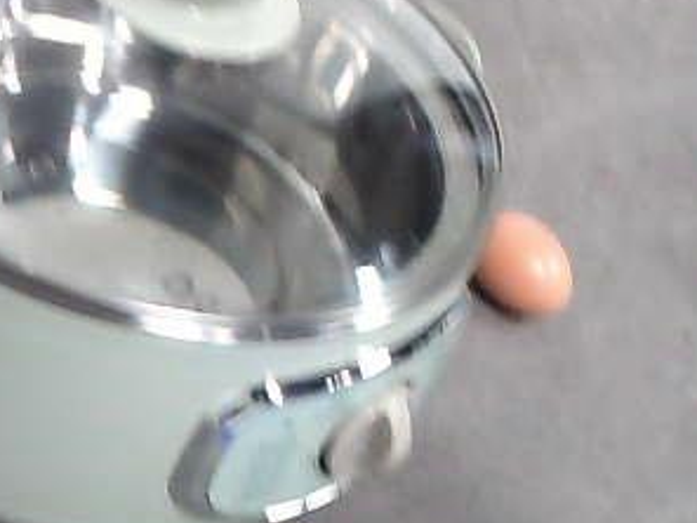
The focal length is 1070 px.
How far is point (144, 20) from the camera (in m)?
0.302
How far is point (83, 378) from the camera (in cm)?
29.6
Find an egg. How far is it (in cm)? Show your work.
Pixel: (521, 269)
Endpoints: (513, 309), (545, 228)
Size in pixels = √((545 - 513)² + (309 - 228)²) = 87 px
Physical size ≈ 4.7 cm
Depth = focal length × physical size / size in pixels = 1070 × 4.7 / 87 = 57.8 cm
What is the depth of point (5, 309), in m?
0.282
